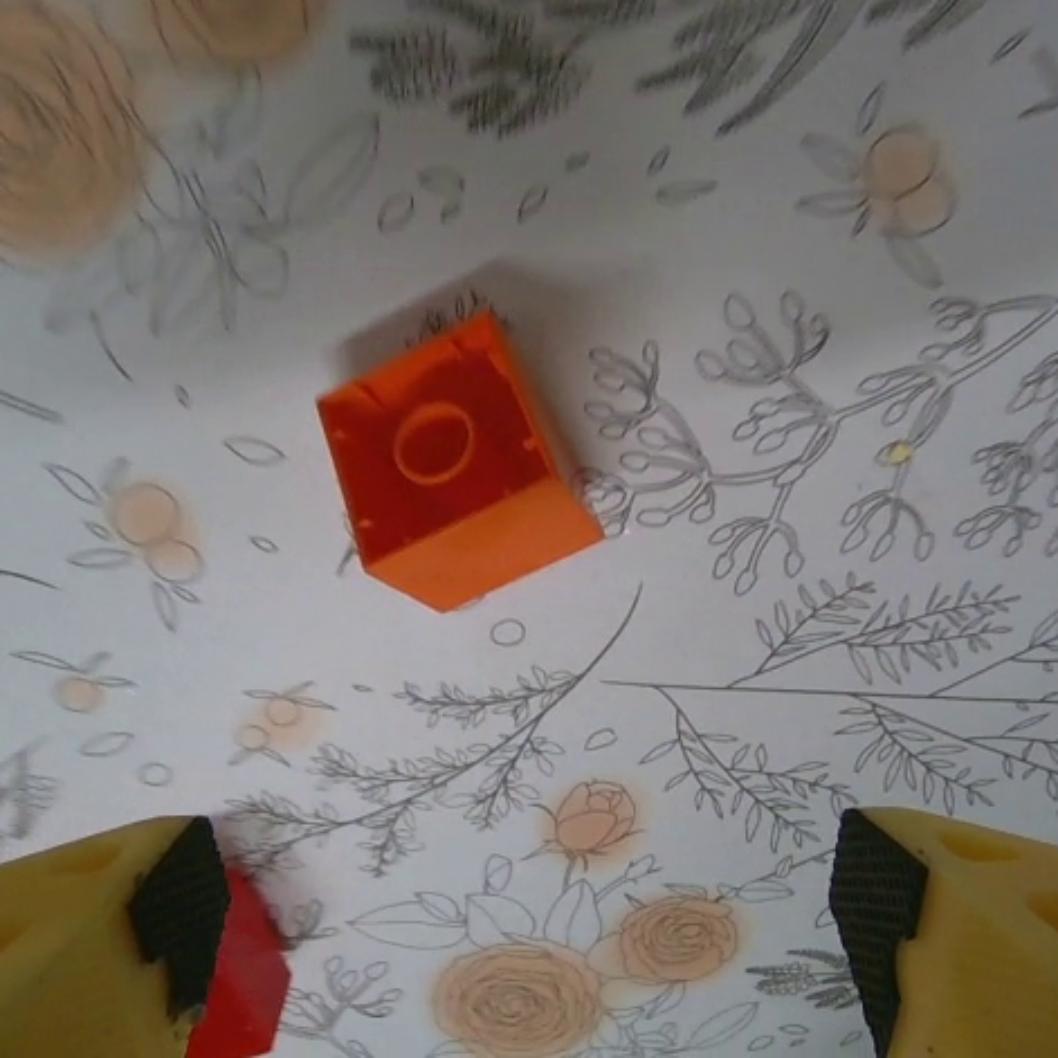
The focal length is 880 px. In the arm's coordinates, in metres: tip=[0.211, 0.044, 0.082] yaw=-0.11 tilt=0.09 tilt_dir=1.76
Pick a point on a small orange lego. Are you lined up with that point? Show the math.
Small orange lego: at (463, 506)
Where the gripper would land: (533, 578)
Gap right in the image: about -0.010 m
Gap up in the image: about 0.024 m
Image right, in the arm's axes = (cos(yaw), sin(yaw)) = (cos(-0.11), sin(-0.11)) = (0.994, -0.110)
Image up, in the arm's axes = (-sin(yaw), cos(yaw)) = (0.110, 0.994)
Move = gap right * image right + gap up * image up = -0.010 * (0.994, -0.110) + 0.024 * (0.110, 0.994) = (-0.007, 0.025) m
Target = tip + move = (0.211, 0.044) + (-0.007, 0.025) = (0.204, 0.069) m
Length of the move = sqrt((-0.007)^2 + 0.025^2) = 0.026 m
Lined up (within 0.02 m)? 0.026 >= 0.02, so no
